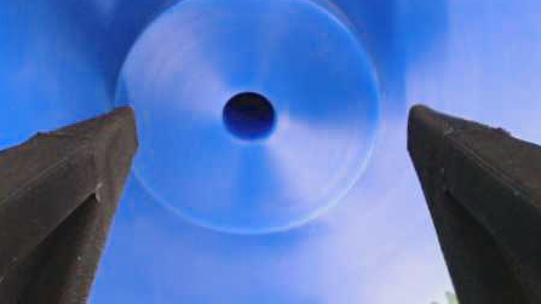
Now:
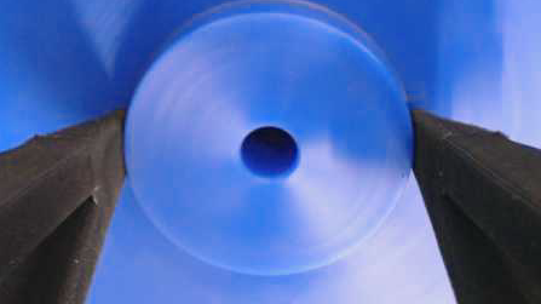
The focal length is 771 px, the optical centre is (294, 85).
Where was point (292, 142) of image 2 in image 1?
[270, 106]
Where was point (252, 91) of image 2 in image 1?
[232, 59]
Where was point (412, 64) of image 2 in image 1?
[377, 32]
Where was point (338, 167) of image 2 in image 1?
[313, 128]
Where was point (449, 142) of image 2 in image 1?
on the gripper
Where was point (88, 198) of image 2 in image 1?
on the gripper
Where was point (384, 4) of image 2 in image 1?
out of view
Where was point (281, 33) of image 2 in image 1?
[257, 5]
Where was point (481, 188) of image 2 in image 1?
on the gripper
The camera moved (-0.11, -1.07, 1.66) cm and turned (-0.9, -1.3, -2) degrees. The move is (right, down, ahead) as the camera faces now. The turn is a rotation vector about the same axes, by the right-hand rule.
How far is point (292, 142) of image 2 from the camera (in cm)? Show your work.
In image 1: (270, 106)
Lens distortion: small
Corrected for the turn = (270, 106) rotated by (0.9, 1.3, 2) degrees = (287, 93)
Parallax in y = 93 − 142 = -49 px
Pixels from centre = 93 − 85 = 8 px
Depth = (focal length × move down − pixels from centre × move ahead) ÷ parallax = (771 × (-1.07) − 8 × 1.66) ÷ (-49) = (-824.97 − 13.28) ÷ (-49) = -838.25 ÷ (-49) = 17.1 cm
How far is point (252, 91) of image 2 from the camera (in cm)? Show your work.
In image 1: (232, 59)
Lens distortion: small
Corrected for the turn = (232, 59) rotated by (0.9, 1.3, 2) degrees = (251, 45)
Parallax in y = 45 − 91 = -46 px
Pixels from centre = 45 − 85 = -40 px
Depth = (focal length × move down − pixels from centre × move ahead) ÷ parallax = (771 × (-1.07) − (-40) × 1.66) ÷ (-46) = (-824.97 − (-66.4)) ÷ (-46) = -758.57 ÷ (-46) = 16.5 cm
